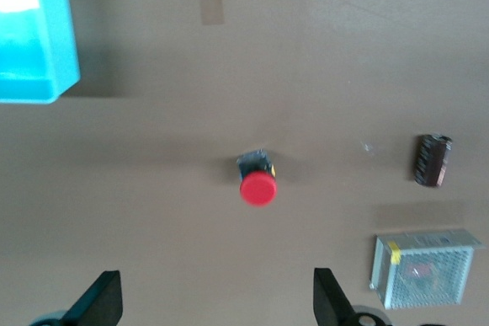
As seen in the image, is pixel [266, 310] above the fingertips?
No
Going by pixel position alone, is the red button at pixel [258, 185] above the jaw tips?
Yes
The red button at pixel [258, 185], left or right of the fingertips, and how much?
Right: 2.9 centimeters
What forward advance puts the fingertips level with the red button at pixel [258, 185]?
Around 17.5 centimeters
